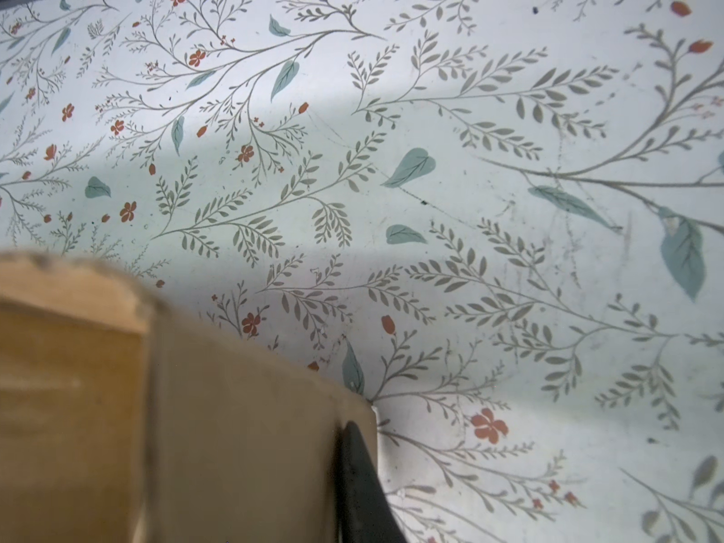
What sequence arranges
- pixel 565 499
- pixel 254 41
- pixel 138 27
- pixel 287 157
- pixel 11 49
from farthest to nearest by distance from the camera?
pixel 11 49, pixel 138 27, pixel 254 41, pixel 287 157, pixel 565 499

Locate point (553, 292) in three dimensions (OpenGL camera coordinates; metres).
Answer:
(0.092, -0.009, -0.159)

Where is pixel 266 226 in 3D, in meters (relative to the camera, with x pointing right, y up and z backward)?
(-0.064, 0.028, -0.197)

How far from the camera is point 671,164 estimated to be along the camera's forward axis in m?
0.160

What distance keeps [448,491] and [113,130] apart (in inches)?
13.66

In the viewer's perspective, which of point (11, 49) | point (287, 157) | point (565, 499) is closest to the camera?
point (565, 499)

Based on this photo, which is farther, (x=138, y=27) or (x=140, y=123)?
(x=138, y=27)

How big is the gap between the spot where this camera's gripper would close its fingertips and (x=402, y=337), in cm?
8.1

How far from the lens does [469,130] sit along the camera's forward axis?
0.182m

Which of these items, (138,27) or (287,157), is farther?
(138,27)

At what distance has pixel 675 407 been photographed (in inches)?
5.63

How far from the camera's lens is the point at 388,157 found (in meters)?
0.189

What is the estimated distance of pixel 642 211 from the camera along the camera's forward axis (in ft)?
0.520

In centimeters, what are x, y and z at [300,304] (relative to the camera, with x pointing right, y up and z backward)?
(-3.8, -1.9, -18.2)

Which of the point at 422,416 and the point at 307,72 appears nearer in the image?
the point at 422,416

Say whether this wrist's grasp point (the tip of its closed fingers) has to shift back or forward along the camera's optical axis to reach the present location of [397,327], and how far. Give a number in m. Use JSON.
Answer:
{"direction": "forward", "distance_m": 0.075}

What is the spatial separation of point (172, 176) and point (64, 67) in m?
0.205

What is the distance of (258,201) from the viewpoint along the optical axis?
202 millimetres

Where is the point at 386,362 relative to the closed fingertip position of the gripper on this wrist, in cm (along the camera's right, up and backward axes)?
(2.3, 0.3, -7.2)

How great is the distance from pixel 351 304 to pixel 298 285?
0.035 m

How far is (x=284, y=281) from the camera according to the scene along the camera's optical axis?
0.187 meters

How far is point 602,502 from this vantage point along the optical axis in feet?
0.463

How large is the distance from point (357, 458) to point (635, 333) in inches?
5.67

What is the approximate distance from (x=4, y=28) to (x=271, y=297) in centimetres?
48.1

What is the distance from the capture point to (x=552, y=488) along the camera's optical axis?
14.5cm

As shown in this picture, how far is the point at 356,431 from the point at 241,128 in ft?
0.689

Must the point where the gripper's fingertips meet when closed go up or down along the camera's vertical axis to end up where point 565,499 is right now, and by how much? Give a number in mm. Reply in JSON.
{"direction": "down", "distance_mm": 44}
